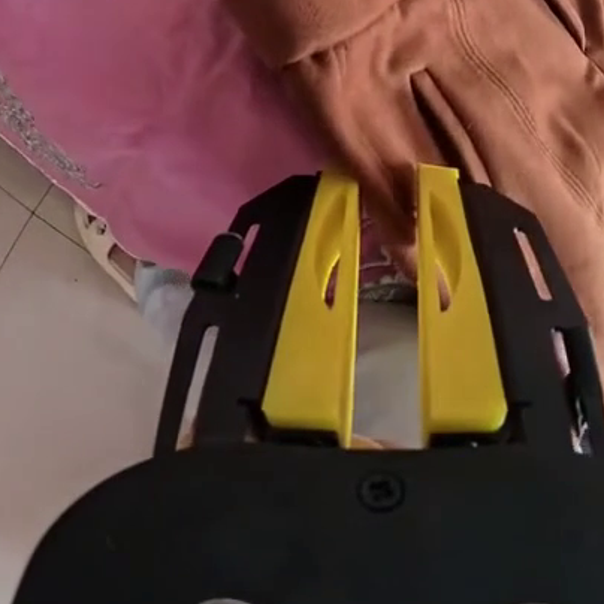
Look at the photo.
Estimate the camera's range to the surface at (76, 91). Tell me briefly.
Approximately 152 mm.
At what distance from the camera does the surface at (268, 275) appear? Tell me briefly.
Estimated at 90 mm.
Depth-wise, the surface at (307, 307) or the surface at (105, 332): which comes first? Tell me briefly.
The nearer one is the surface at (307, 307).
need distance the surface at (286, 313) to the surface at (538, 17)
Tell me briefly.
Estimated: 257 mm.
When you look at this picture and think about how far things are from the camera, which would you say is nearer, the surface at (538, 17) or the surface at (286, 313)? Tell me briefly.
The surface at (286, 313) is closest.
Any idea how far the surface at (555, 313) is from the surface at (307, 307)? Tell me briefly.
The distance is about 49 mm.
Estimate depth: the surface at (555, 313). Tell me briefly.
The surface at (555, 313) sits about 75 mm away.
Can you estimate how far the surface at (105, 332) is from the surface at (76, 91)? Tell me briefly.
My estimate is 506 mm.
